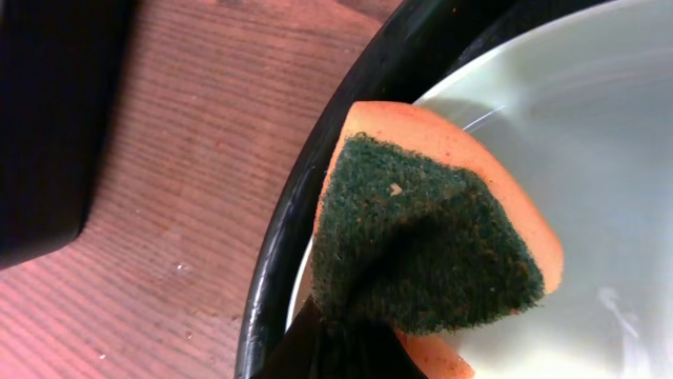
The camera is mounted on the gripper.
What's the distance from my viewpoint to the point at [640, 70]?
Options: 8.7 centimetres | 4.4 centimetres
8.7 centimetres
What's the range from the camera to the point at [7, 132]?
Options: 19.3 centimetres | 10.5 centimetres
10.5 centimetres
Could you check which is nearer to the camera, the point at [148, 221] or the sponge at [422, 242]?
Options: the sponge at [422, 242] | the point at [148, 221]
the sponge at [422, 242]
